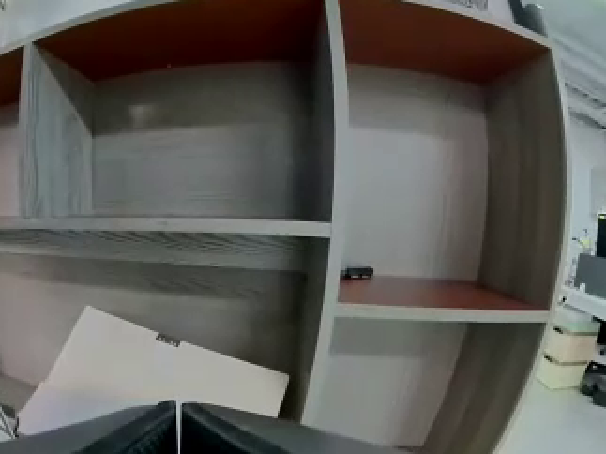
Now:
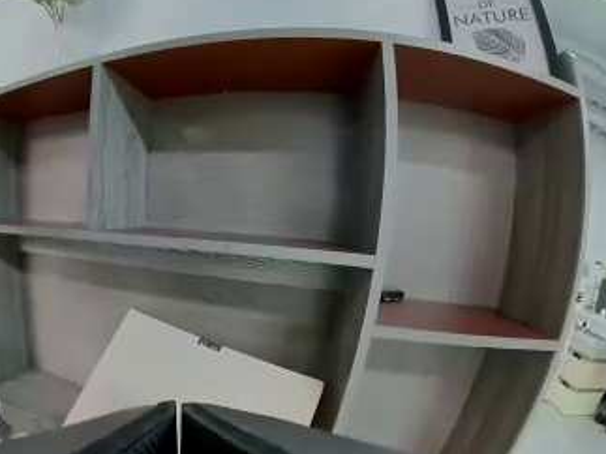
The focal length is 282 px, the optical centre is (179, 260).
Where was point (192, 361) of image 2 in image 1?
[154, 357]
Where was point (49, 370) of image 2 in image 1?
[9, 373]
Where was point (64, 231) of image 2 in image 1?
[9, 223]
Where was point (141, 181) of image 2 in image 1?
[86, 165]
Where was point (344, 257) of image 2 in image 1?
[297, 227]
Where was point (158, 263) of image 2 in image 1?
[108, 252]
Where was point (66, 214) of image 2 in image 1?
[15, 208]
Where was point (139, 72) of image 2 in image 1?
[75, 49]
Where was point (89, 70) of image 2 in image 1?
[20, 51]
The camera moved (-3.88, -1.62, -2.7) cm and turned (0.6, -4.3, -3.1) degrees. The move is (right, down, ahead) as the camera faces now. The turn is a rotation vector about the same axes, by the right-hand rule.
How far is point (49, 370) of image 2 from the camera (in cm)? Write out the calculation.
Match in image 1: (9, 373)
Lens distortion: too large to triangulate
Depth by eye ≈ 58.3 cm
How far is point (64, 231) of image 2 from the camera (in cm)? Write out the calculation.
Match in image 1: (9, 223)
Lens distortion: too large to triangulate
Depth by eye ≈ 34.6 cm
